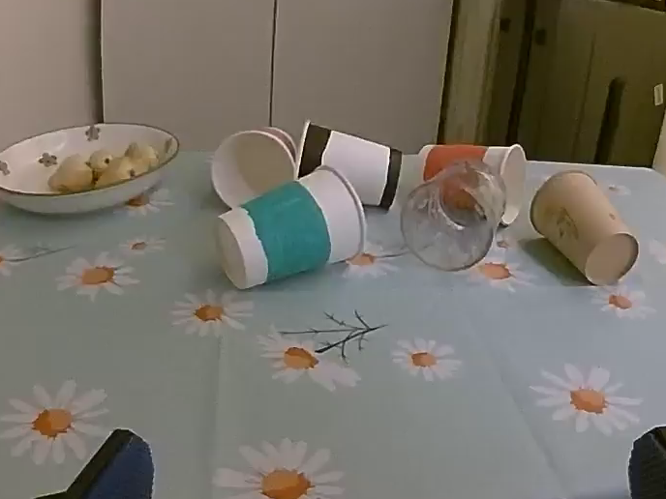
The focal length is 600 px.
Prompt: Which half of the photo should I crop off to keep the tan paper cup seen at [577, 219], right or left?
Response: Left.

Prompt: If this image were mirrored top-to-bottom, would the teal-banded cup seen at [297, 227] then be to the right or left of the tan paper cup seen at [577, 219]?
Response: Left.

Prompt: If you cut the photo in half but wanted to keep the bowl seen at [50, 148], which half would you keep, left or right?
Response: Left.

